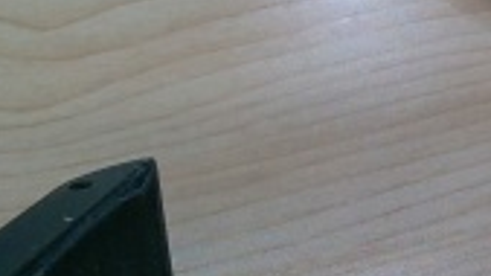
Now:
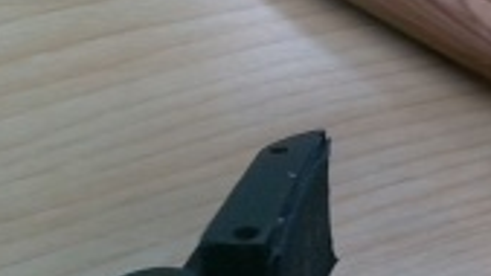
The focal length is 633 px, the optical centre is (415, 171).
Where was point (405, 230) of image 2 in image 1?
out of view
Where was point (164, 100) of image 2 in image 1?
[339, 67]
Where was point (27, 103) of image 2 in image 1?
[213, 64]
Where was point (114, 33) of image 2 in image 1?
[287, 2]
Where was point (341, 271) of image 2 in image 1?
out of view
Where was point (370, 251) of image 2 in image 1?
out of view
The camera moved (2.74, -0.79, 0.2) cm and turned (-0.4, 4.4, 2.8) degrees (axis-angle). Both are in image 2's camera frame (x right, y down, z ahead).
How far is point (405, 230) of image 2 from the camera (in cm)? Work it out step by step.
Match in image 1: out of view, so can't triangulate
Depth ~ 13.6 cm
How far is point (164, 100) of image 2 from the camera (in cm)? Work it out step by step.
Match in image 1: (339, 67)
Lens distortion: small
With the camera's turn undone = (339, 67) rotated by (0.4, -4.4, -2.8) degrees = (284, 66)
Shift in x = 284 - 164 = 120 px
Pixels from centre = 284 - 415 = -131 px
Depth = (focal length * move right - pixels from centre * move ahead) / shift = (633 * 2.74 - (-131) * 0.2) / 120 = (1734.42 - (-26.2)) / 120 = 1760.62 / 120 = 14.7 cm
